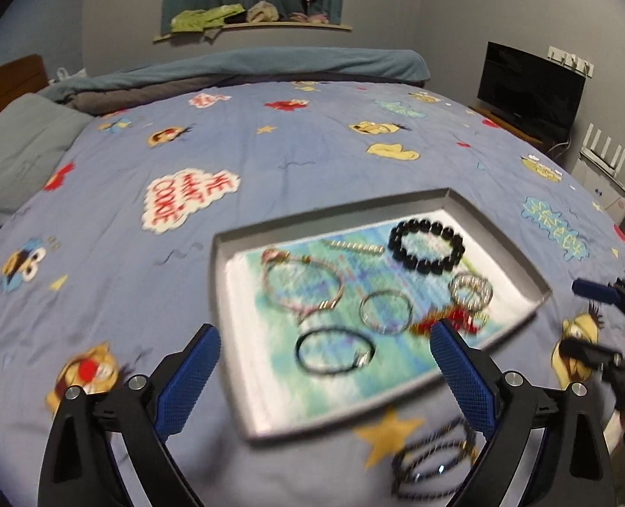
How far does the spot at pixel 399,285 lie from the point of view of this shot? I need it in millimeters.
It's about 246 millimeters away.

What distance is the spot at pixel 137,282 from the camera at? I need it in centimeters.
24.4 centimeters.

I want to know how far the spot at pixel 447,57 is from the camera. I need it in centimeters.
The spot at pixel 447,57 sits about 151.3 centimeters away.

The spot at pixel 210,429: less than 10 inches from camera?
yes

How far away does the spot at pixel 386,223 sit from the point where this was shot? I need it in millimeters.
Close to 308 millimeters.

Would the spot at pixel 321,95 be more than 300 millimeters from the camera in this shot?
yes

